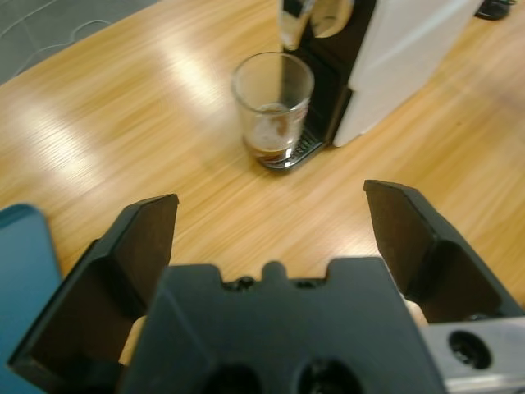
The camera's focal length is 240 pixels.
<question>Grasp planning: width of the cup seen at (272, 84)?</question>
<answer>approximately 2.5 in</answer>
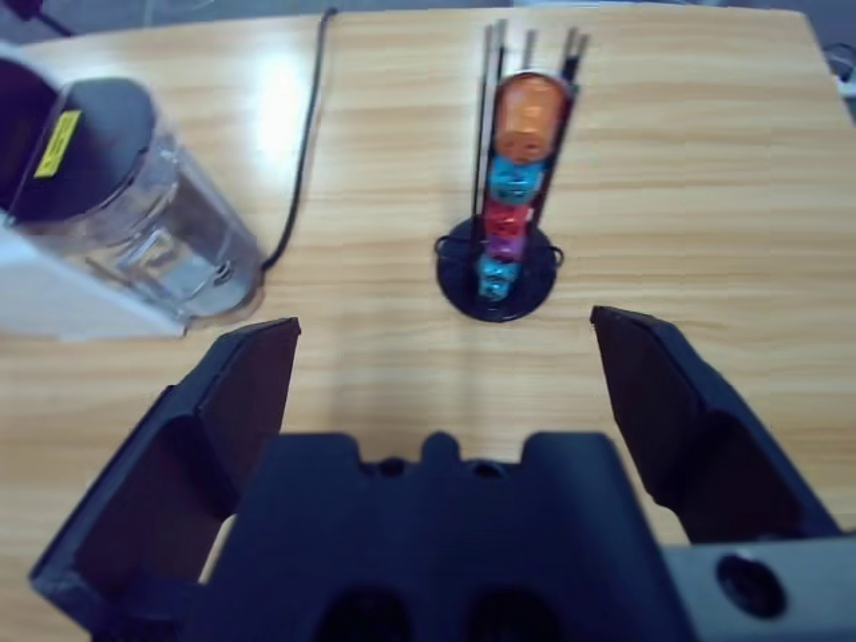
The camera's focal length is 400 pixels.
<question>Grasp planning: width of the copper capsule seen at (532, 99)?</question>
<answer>approximately 1.1 in</answer>
